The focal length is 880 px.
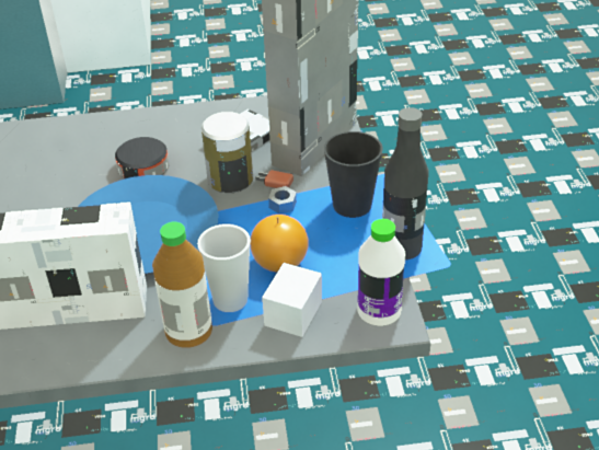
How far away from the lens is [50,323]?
118.6 centimetres

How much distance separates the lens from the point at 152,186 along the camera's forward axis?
1.389 meters

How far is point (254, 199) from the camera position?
4.520 ft

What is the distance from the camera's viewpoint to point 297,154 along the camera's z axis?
1.393 m

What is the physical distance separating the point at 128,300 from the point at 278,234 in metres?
0.220

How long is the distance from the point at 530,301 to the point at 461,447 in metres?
0.532

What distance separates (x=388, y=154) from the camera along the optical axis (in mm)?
2957

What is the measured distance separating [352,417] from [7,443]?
83.9cm

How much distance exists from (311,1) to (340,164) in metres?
0.236

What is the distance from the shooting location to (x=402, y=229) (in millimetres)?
1226

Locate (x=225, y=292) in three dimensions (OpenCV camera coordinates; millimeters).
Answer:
(-99, 90, 1167)

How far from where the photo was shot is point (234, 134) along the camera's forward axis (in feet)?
4.341

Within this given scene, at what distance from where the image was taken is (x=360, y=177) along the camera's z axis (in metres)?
1.277

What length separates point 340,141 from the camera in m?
1.323

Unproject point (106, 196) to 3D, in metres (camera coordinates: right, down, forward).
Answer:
(-0.301, -0.045, 1.372)

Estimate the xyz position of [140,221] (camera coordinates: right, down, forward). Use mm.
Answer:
(-242, -5, 1339)
